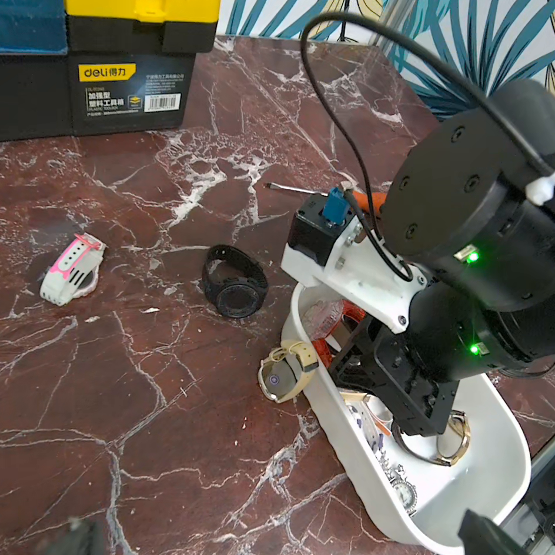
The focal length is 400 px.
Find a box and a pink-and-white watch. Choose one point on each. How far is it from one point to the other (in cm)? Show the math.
Box: at (505, 510), depth ≈ 32.2 cm
Pink-and-white watch: at (70, 269), depth ≈ 31.7 cm
Difference across the image ≈ 39.8 cm
Depth difference = 32.2 - 31.7 = 0.5 cm
Total distance = √(difference across the image² + depth difference²) = √(39.8² + 0.5²) = 39.8 cm
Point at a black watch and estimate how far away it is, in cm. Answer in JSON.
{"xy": [236, 284], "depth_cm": 35.9}
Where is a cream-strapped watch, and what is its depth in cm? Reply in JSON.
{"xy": [286, 371], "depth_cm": 33.3}
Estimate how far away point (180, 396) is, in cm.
33.7
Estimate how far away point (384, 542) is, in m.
0.34
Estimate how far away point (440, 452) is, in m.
0.40
